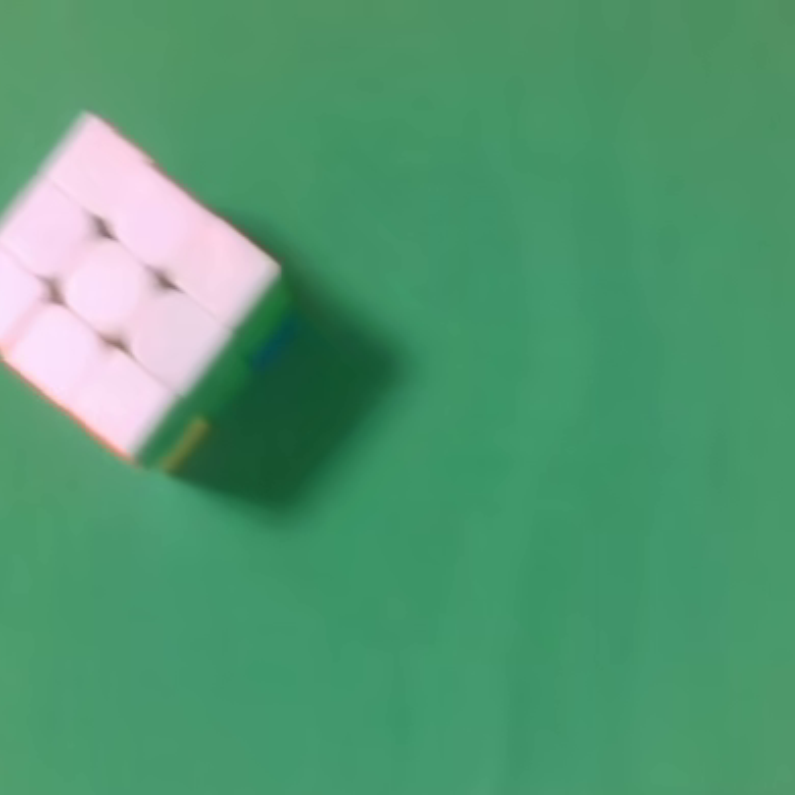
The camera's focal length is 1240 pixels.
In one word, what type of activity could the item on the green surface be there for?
Puzzle-solving
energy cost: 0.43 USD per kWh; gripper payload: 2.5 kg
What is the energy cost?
0.43 USD per kWh
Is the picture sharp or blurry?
Somewhat blurry
How far is the cube seen at x=113, y=292 from where the picture was taken in centimeters? Reply in plain English.
Around 28.8 centimetres.
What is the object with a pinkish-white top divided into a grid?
It is a puzzle cube, like a Rubik's cube.
